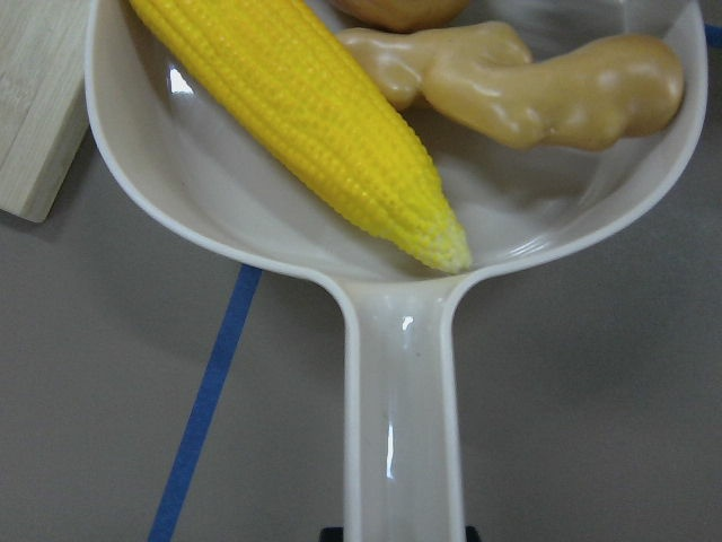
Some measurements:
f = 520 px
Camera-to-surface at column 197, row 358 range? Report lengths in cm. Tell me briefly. Depth: 23.7 cm.
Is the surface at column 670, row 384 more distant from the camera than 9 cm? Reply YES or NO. YES.
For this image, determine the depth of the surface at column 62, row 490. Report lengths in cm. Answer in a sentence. The depth is 23.5 cm.
